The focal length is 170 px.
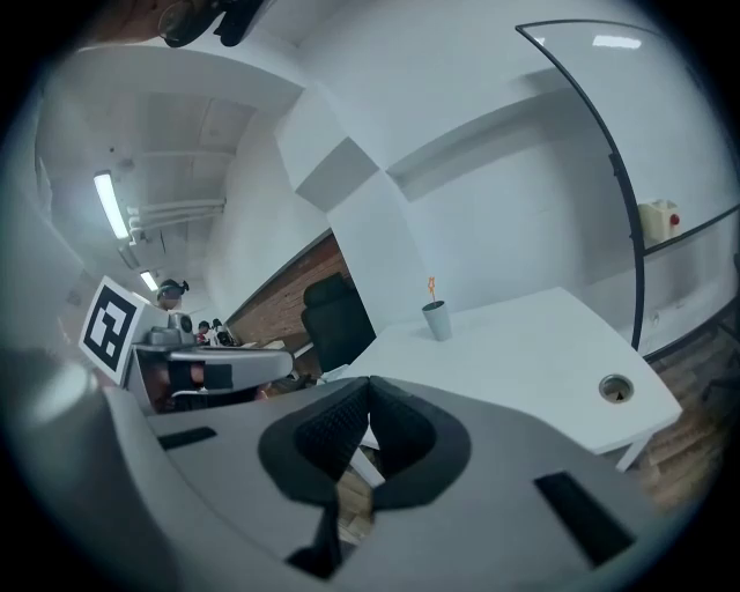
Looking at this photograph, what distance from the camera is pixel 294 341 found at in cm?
155.4

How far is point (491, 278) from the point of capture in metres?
0.736

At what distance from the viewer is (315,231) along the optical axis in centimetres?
108.9

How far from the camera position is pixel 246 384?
0.372 feet

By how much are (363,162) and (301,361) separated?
2.269m

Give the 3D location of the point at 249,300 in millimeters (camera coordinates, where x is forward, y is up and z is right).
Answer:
(2322, -102, -1808)

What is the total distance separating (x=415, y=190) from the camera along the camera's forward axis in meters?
0.798

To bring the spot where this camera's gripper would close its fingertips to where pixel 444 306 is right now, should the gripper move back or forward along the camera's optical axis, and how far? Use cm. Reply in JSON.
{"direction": "forward", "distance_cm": 41.3}

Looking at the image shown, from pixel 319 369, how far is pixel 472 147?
2.339 m

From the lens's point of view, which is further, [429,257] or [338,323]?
[338,323]

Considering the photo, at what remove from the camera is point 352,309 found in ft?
3.642

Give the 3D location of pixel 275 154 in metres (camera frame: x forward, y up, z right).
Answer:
(1.093, 1.129, -0.760)

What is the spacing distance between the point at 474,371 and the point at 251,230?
209.2 cm

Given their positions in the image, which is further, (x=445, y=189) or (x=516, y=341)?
(x=445, y=189)

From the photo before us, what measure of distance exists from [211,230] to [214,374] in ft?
12.866

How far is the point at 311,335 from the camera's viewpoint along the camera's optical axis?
116.6cm

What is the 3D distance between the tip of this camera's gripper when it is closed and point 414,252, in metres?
0.697

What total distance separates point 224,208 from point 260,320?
1.736m

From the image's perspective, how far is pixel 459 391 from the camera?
1.034 ft

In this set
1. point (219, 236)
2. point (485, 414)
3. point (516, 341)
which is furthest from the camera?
point (219, 236)

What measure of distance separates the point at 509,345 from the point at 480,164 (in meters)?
0.764

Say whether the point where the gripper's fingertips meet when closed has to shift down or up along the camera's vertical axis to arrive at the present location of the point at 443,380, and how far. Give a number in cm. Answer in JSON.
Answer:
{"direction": "down", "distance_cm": 15.4}

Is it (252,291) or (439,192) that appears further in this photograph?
(252,291)

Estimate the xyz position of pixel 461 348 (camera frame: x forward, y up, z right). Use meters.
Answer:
(0.453, -0.159, 0.264)

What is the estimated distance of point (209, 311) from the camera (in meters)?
3.864

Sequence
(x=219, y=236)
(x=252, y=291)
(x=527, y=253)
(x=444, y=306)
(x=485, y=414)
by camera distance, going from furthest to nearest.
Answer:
(x=219, y=236) > (x=252, y=291) > (x=527, y=253) > (x=444, y=306) > (x=485, y=414)

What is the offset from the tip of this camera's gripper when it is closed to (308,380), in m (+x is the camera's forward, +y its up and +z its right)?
(0.887, -0.497, -0.377)
